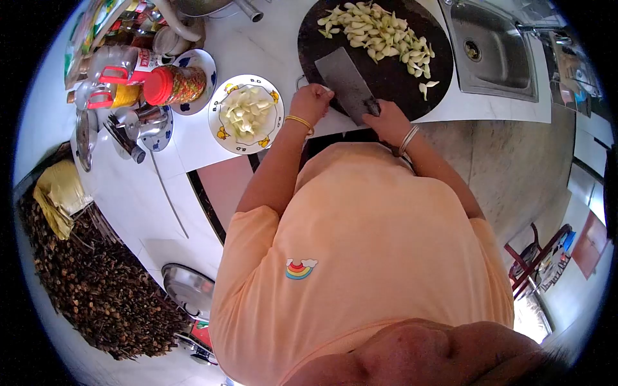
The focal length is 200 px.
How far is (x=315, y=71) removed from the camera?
0.369m

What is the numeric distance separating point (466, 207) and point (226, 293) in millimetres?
413

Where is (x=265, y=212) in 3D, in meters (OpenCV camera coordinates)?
(-0.085, 0.030, 0.320)

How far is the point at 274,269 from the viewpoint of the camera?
0.646ft

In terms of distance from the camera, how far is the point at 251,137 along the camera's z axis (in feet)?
1.550

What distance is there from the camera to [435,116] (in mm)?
401

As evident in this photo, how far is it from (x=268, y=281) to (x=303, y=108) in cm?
30.8

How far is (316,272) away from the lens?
0.183 meters

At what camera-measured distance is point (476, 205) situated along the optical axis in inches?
11.76

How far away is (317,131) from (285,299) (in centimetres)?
37.5

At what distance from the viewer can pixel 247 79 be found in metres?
0.396

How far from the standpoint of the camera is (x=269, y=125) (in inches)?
18.25

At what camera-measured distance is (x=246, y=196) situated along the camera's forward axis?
0.352 meters

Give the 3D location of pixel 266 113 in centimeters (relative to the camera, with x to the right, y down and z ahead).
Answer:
(-12.3, -19.9, 44.5)

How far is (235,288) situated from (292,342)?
0.092 m

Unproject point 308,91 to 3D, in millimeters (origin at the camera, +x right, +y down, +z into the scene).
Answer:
(-17, -205, 356)
